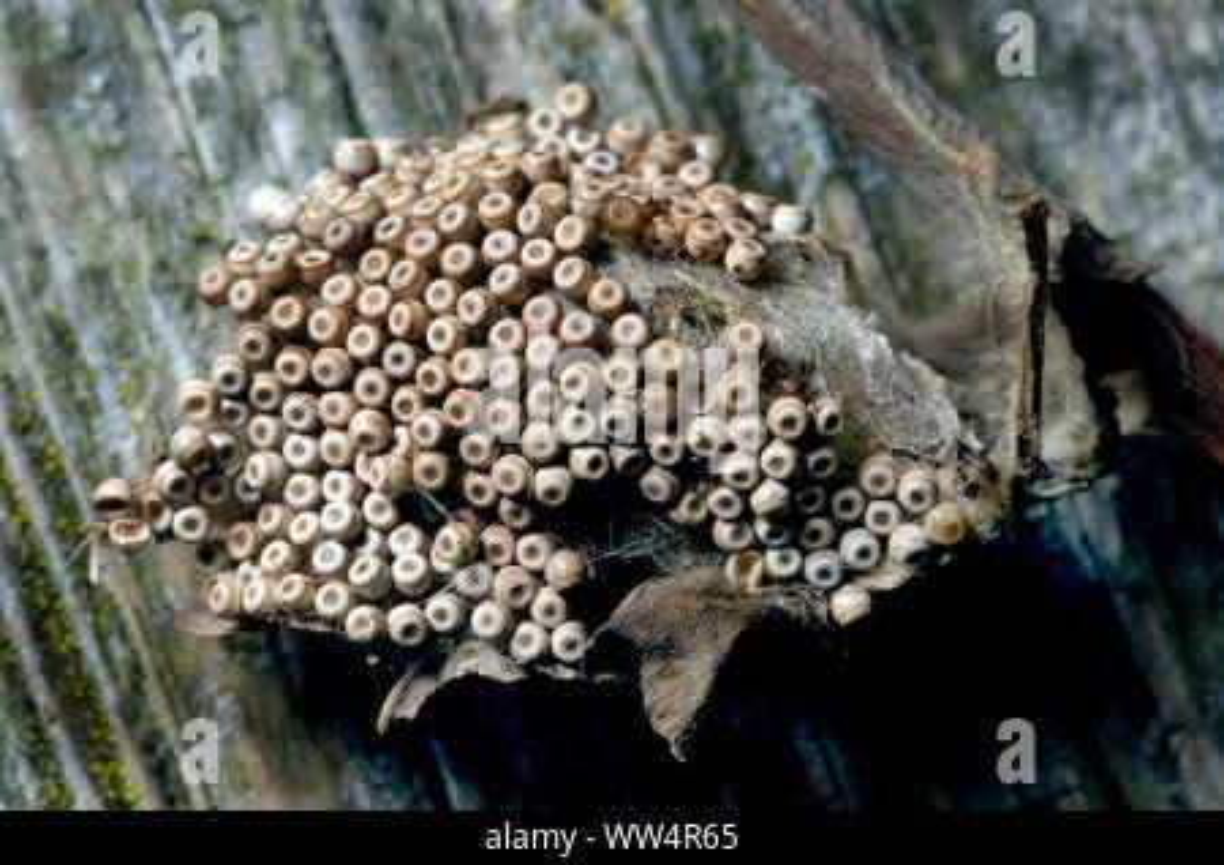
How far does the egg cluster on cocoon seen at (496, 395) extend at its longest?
1.8cm
